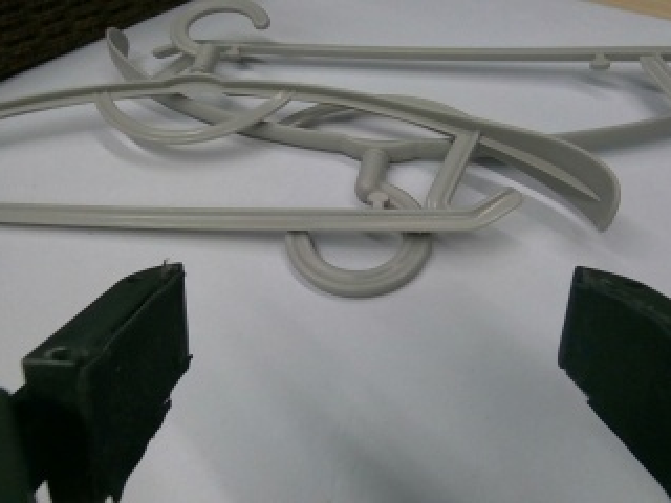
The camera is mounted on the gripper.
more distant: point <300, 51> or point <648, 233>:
Point <300, 51>
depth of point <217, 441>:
156 mm
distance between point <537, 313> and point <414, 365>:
54 mm
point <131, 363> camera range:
70 mm
